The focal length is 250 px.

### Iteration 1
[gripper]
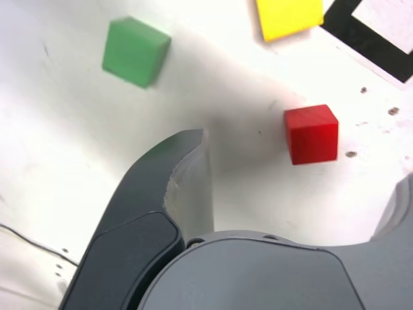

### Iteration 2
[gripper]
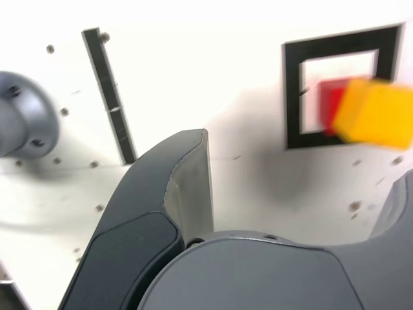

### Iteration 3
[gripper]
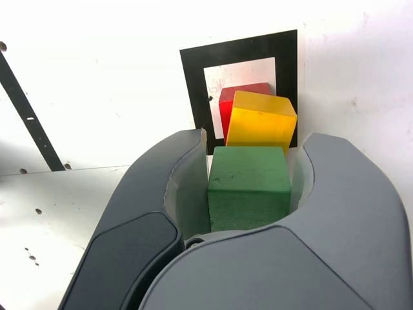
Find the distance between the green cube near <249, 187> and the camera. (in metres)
About 0.118 m

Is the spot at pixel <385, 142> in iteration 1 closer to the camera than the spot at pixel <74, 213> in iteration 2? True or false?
True

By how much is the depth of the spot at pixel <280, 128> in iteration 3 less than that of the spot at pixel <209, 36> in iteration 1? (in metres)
0.062 m

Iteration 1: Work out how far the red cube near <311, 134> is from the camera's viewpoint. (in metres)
About 0.218 m

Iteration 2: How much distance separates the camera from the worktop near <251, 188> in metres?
About 0.295 m

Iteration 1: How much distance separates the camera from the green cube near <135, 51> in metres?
About 0.196 m

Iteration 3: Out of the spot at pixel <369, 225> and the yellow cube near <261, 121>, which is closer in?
The spot at pixel <369, 225>

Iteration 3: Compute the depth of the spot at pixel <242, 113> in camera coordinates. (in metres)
About 0.159 m

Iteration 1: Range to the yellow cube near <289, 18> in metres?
About 0.172 m

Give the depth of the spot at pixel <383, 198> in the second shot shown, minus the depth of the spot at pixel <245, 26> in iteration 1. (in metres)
0.064 m

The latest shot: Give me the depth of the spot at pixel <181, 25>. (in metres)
About 0.208 m

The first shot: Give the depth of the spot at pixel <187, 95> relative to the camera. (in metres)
About 0.254 m

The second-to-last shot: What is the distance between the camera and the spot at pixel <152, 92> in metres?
About 0.264 m

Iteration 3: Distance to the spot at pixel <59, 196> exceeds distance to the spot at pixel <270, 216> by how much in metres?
About 0.206 m

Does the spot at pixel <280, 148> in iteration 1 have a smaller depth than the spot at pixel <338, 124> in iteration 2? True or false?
False

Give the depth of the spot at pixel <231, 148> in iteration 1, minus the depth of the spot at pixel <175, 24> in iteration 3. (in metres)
0.074 m

